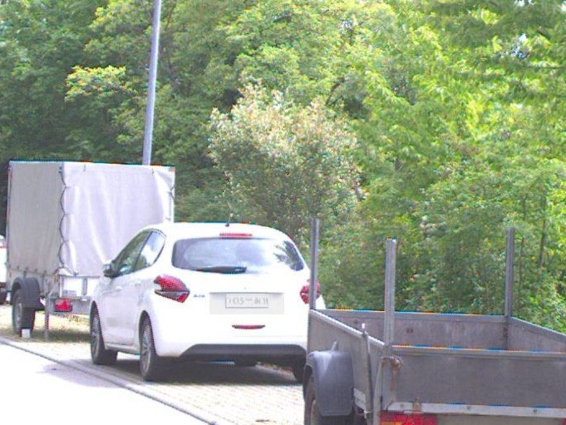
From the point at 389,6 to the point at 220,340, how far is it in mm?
19301

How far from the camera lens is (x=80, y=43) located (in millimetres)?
46738

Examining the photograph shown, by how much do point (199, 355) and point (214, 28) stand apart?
17895mm

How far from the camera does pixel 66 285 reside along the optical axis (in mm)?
32866

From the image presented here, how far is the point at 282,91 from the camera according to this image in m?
41.0

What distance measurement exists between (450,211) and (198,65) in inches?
456

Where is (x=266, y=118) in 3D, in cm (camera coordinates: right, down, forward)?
(-23, -129, 3948)

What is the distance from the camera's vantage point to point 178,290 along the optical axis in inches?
1036

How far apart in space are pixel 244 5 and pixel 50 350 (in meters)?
13.0

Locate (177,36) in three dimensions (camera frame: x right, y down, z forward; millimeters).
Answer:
(-1527, -2534, 41463)

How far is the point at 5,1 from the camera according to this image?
52.3 m

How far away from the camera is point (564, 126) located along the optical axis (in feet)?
109

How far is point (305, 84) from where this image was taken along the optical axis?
41.8 meters

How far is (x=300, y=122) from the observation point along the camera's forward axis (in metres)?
39.0

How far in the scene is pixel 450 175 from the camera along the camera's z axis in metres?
35.0

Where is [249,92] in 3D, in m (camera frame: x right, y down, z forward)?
(-0.52, -1.85, 44.53)

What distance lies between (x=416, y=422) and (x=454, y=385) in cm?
32
